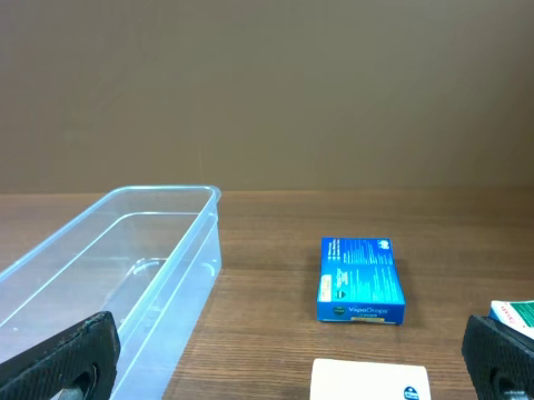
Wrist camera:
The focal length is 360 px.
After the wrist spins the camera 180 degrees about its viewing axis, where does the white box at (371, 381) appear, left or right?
left
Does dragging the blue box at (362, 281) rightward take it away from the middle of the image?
yes
